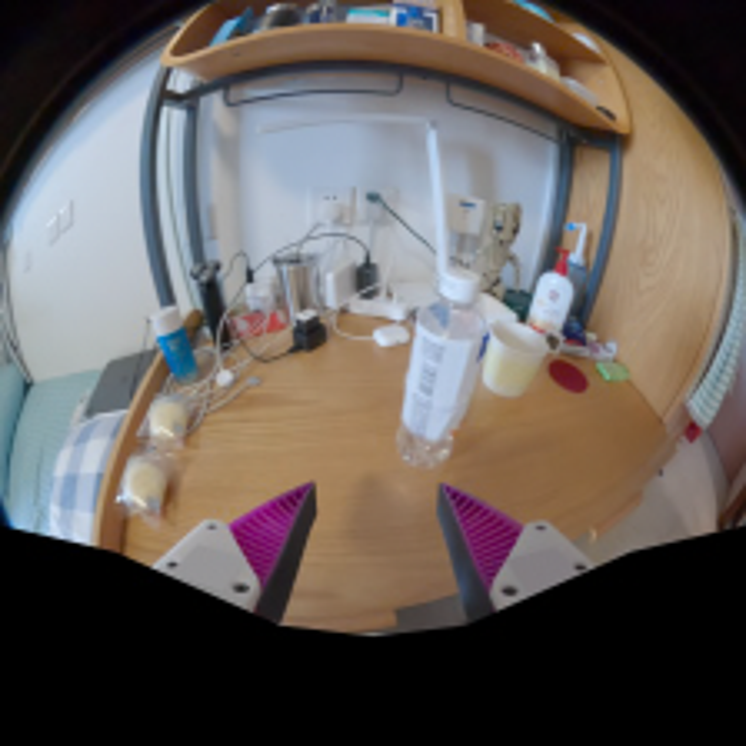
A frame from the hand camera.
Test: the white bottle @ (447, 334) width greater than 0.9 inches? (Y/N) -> Y
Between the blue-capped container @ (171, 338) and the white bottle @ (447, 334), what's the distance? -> 14.2 inches
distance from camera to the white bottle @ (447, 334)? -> 7.4 inches
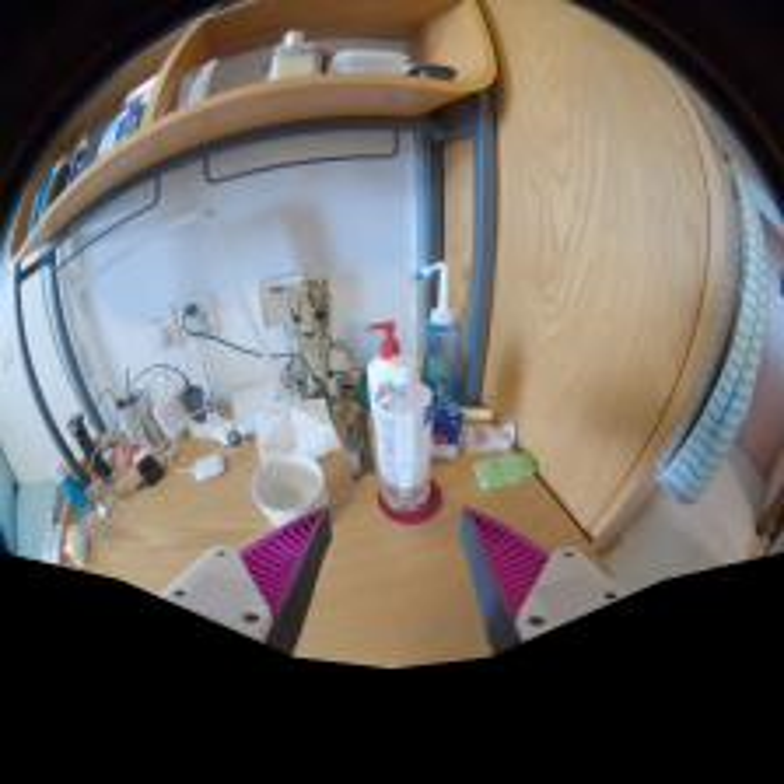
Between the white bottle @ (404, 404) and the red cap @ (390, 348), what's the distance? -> 6.0 inches
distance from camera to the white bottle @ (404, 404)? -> 10.8 inches
